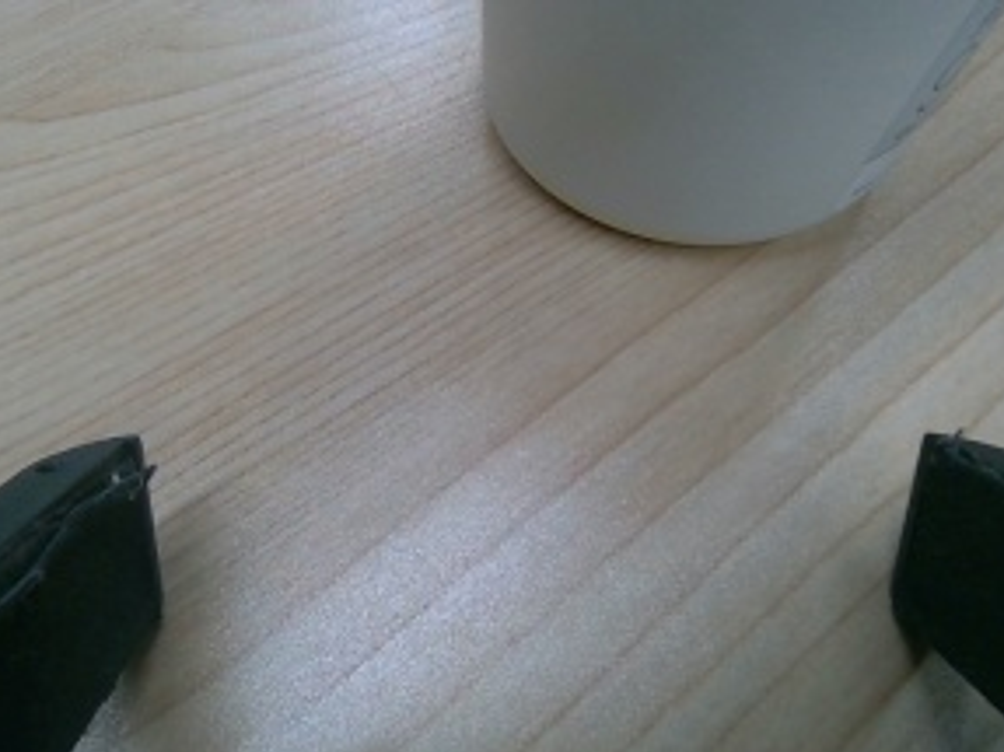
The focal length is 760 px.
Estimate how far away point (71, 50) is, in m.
0.147
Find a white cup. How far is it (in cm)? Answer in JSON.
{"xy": [708, 117], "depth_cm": 10.4}
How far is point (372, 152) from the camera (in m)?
0.139
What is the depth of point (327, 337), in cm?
12.3
